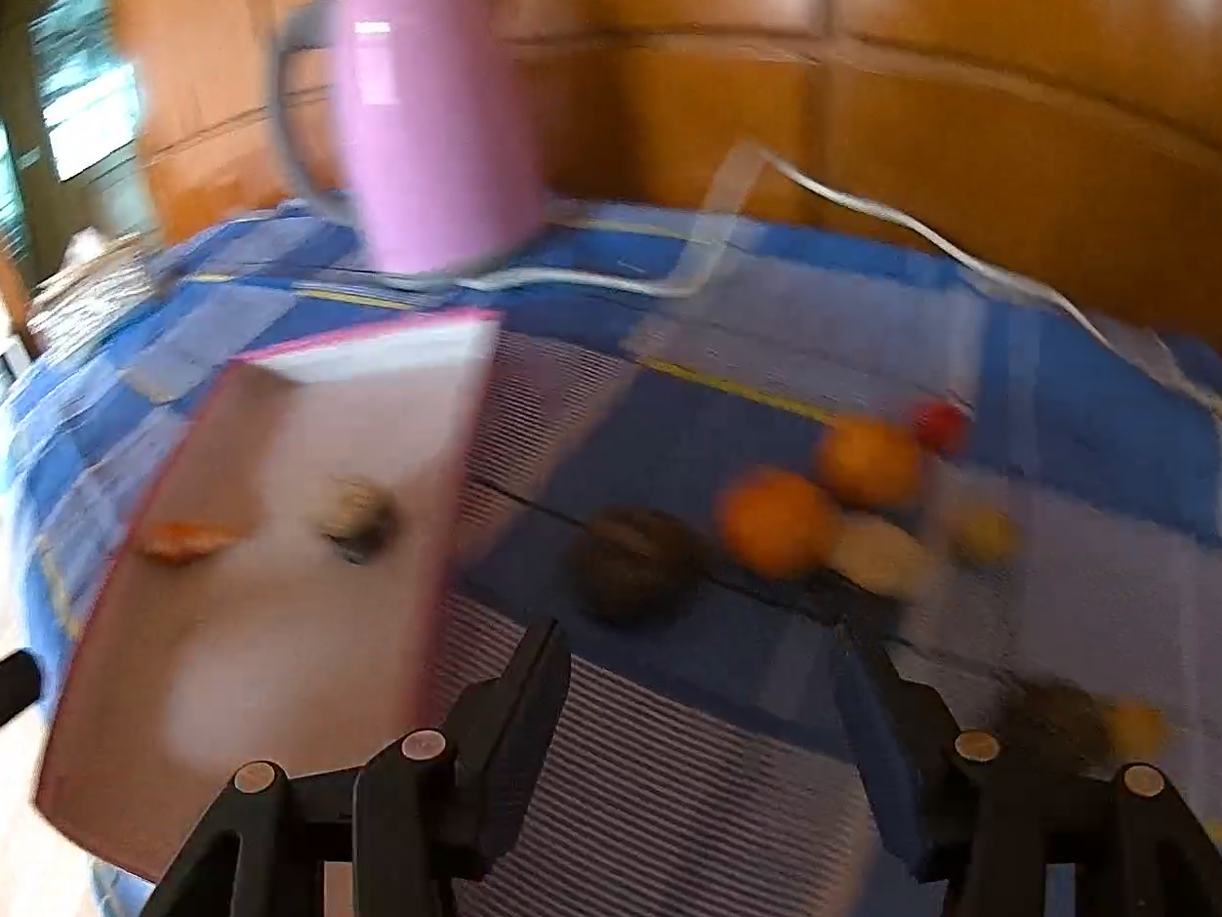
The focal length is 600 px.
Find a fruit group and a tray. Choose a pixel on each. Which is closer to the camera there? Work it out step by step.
Fruit group: at (773, 516), depth ≈ 20.2 cm
Tray: at (285, 651), depth ≈ 18.2 cm
Compare the depths: 18.2 < 20.2
Answer: tray
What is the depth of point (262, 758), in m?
0.150
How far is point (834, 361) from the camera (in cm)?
31.6
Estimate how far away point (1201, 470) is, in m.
0.238
